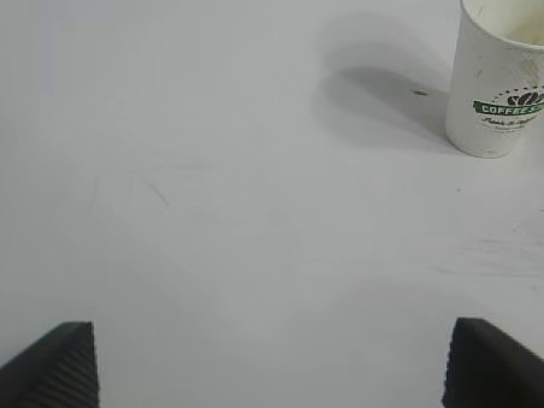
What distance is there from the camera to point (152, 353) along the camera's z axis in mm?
365

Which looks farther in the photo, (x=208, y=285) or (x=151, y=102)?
(x=151, y=102)

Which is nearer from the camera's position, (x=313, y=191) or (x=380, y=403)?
(x=380, y=403)

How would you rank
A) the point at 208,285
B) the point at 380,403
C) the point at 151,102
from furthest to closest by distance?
the point at 151,102
the point at 208,285
the point at 380,403

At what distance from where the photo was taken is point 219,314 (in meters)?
0.38

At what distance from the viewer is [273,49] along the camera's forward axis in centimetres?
53.8

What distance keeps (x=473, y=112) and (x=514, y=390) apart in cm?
35.9

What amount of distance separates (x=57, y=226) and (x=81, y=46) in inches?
7.61

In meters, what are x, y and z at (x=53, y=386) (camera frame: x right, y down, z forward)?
(-0.035, 0.030, 0.101)

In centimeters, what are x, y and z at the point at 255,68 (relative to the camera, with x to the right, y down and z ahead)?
(-1.4, -11.4, 52.4)

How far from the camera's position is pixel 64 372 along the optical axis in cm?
10.4

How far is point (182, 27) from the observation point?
1.829 feet

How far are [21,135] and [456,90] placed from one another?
32.4 cm

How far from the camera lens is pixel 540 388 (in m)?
0.09

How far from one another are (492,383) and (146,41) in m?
0.50

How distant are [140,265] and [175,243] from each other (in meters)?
0.03

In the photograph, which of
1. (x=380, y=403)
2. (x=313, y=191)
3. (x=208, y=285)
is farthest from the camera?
(x=313, y=191)

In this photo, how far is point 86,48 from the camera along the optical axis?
541 mm

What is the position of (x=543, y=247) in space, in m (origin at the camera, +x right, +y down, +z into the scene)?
(0.179, 0.029, 0.411)

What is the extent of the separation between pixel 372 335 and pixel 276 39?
0.949 ft

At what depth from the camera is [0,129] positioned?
0.48 m

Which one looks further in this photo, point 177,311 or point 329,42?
point 329,42

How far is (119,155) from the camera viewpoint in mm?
466
